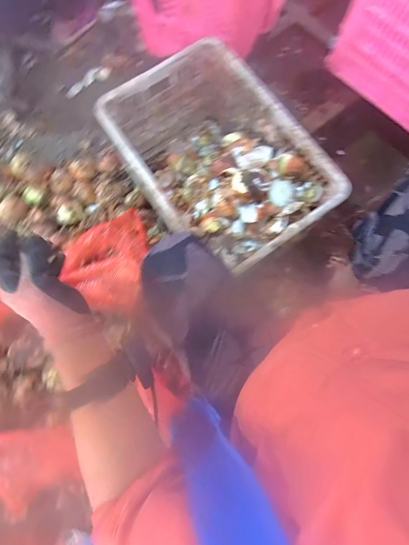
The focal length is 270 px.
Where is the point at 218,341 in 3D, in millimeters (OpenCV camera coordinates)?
(19, 96, 373)

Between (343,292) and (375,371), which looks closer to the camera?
(375,371)

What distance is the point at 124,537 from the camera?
0.753ft

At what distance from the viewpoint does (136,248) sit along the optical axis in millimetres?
704

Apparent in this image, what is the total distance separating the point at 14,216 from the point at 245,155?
0.650 metres

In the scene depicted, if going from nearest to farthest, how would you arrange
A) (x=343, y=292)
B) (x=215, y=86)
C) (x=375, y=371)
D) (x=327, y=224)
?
(x=375, y=371) < (x=343, y=292) < (x=215, y=86) < (x=327, y=224)

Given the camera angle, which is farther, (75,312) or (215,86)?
(215,86)

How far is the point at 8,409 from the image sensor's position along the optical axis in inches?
23.44

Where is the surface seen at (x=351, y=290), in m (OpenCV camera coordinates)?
(0.330, 0.041, 0.600)

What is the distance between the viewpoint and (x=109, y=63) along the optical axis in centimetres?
88.7

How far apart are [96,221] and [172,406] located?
2.007ft

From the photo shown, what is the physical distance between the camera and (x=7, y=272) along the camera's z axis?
31.2 centimetres

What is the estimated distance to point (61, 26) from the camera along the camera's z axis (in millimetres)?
930

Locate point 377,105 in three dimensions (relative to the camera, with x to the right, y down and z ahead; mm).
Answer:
(517, -500, 798)

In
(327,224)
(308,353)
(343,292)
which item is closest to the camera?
(308,353)

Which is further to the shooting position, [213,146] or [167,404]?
[213,146]

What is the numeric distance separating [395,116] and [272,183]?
52.0cm

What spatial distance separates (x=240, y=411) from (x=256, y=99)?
2.161 ft

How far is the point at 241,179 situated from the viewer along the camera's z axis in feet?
1.927

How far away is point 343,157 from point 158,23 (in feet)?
2.188

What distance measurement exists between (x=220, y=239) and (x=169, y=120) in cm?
42.1

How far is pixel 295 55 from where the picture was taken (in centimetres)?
102.6

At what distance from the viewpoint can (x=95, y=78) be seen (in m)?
0.948
